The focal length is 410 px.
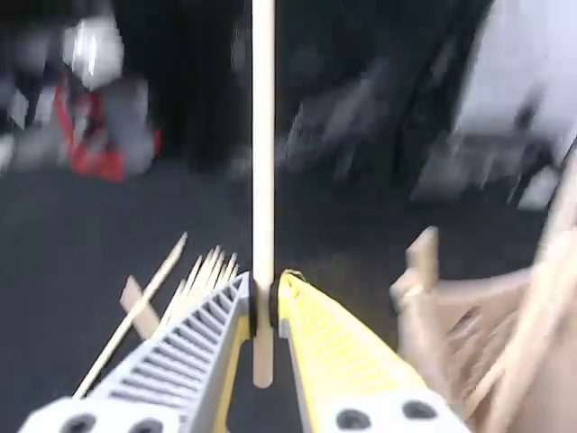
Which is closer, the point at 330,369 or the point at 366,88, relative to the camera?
the point at 330,369

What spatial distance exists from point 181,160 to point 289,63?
17.0cm

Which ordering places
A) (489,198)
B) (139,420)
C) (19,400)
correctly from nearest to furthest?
(139,420) → (19,400) → (489,198)

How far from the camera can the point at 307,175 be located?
45.2 cm

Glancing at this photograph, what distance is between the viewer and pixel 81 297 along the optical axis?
361 mm

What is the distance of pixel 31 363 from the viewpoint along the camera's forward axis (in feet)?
1.058

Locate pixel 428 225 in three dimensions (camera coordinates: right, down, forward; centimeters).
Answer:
(14.5, 1.4, 39.7)

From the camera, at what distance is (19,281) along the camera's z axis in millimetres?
376

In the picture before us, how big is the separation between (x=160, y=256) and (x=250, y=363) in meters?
0.137

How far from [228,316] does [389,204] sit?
33.7 centimetres

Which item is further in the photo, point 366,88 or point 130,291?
point 366,88

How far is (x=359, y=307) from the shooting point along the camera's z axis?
1.123ft

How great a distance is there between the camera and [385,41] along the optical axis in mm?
487

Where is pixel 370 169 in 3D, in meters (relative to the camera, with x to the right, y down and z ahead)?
(0.102, -0.046, 0.455)

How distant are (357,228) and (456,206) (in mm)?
105

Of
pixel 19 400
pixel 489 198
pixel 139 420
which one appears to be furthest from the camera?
pixel 489 198

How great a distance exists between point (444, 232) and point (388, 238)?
5.4 centimetres

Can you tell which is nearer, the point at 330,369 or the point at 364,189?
the point at 330,369

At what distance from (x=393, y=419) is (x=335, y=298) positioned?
0.282 metres

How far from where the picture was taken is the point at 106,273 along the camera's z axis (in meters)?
0.376

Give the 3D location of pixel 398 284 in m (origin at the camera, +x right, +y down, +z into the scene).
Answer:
(0.104, 0.064, 0.356)

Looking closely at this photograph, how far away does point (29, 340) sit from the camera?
33.6 centimetres

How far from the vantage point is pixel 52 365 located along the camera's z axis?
1.050ft
